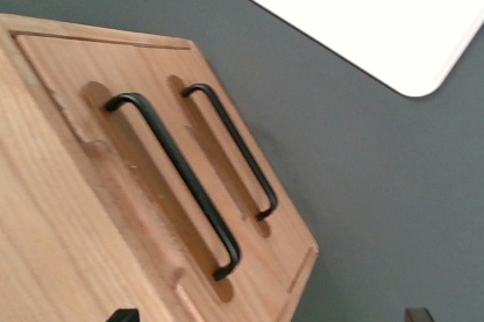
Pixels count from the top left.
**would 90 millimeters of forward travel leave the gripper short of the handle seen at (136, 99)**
yes

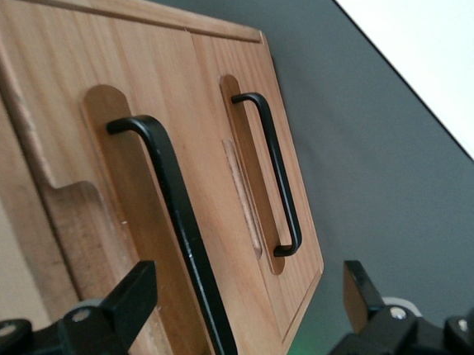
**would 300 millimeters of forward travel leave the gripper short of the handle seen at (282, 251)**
no

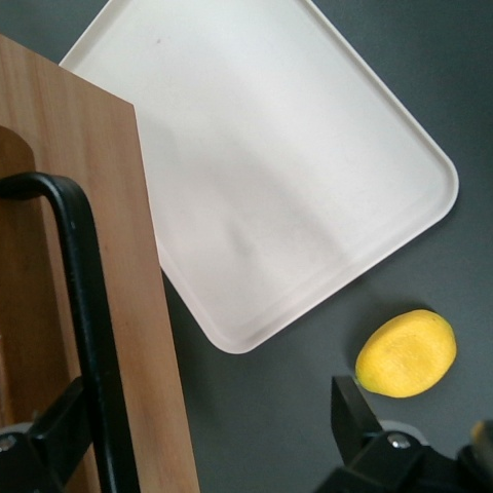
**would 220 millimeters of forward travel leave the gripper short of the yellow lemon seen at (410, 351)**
no

